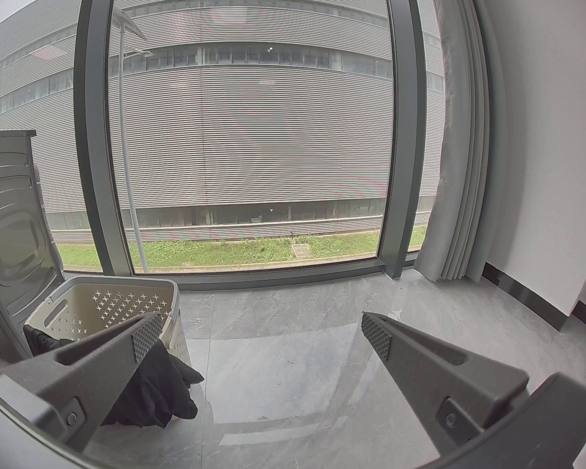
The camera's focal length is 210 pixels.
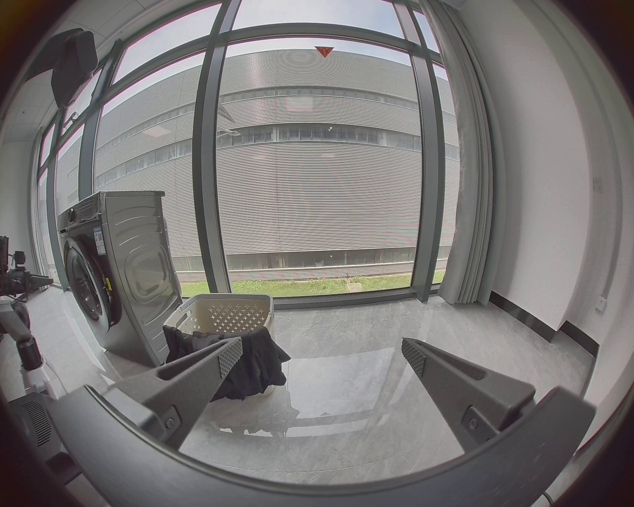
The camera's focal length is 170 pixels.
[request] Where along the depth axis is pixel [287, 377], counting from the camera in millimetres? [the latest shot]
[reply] roughly 636 millimetres
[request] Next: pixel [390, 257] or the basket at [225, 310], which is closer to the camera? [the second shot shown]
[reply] the basket at [225, 310]
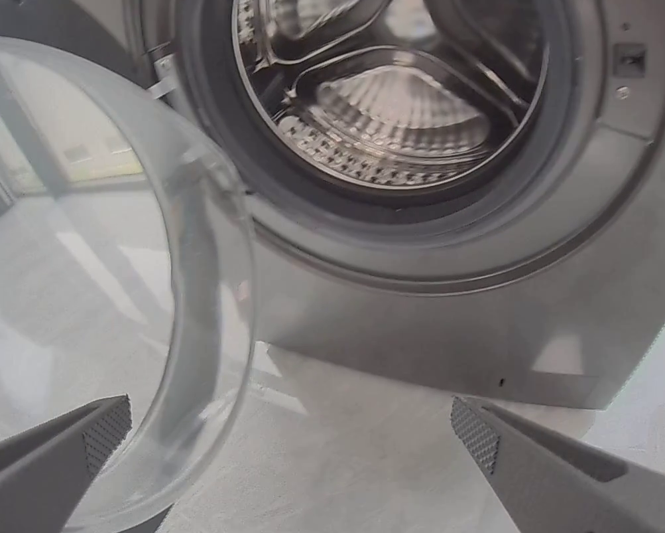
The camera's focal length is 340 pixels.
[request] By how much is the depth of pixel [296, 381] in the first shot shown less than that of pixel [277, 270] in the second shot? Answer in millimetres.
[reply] 520 millimetres
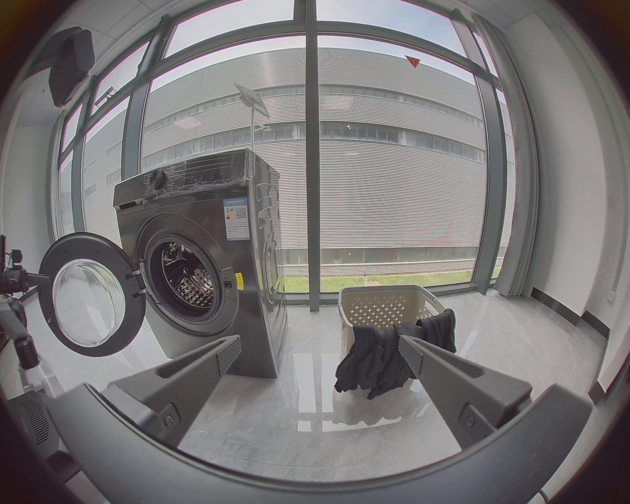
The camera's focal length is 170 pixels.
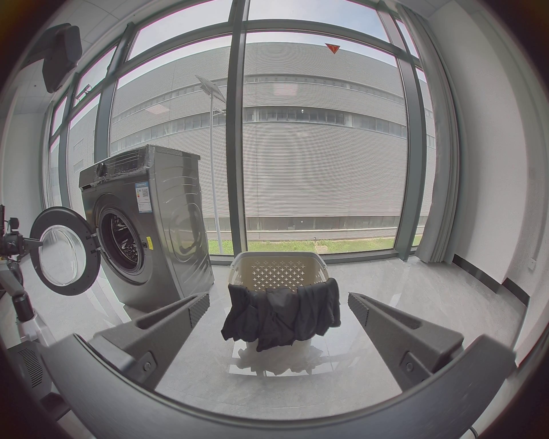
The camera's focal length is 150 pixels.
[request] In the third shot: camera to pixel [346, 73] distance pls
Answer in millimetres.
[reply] roughly 504 millimetres
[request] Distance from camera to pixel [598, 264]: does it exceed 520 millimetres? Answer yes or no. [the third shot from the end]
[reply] no
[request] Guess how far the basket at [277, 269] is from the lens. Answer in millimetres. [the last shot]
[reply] roughly 703 millimetres
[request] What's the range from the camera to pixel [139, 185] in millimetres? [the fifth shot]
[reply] roughly 398 millimetres
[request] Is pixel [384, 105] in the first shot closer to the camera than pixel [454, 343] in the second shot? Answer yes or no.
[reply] no
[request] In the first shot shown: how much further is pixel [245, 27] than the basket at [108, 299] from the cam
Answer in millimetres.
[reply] roughly 152 millimetres
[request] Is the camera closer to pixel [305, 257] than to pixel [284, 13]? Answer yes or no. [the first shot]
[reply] no
